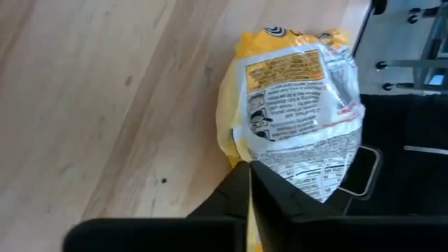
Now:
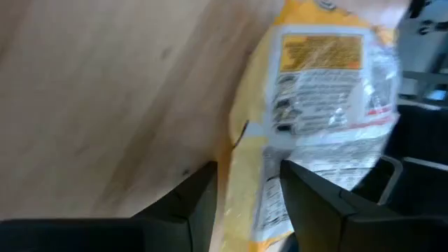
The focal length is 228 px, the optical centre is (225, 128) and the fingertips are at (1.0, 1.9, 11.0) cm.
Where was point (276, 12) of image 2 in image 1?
[230, 35]
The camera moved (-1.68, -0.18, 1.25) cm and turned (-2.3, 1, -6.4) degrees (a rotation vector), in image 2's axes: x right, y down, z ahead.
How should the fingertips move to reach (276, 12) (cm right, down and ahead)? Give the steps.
Same point in image 1: (230, 35)
Lens distortion: small
Corrected for the turn = (230, 35) rotated by (2.3, -1, 6.4) degrees = (237, 25)
Parallax in x = 237 − 276 = -39 px
Pixels from centre = 237 − 225 = 12 px
Depth = (focal length × move right − pixels from centre × move ahead) / parallax = (228 × (-1.68) − 12 × 1.25) / (-39) = (-383.04 − 15) / (-39) = -398.04 / (-39) = 10.2 cm
Right of the camera = (x − centre x) × depth / focal length = (276 − 225) × 10.2 / 228 = 2.3 cm
Down from the camera = (y − centre y) × depth / focal length = (12 − 128) × 10.2 / 228 = -5.2 cm
Offset = (right, down, depth) − fingertips = (2.3, -5.2, 10.2) − (1.0, 1.9, 11.0) = (1.3, -7.1, -0.8) cm
Between the fingers? no
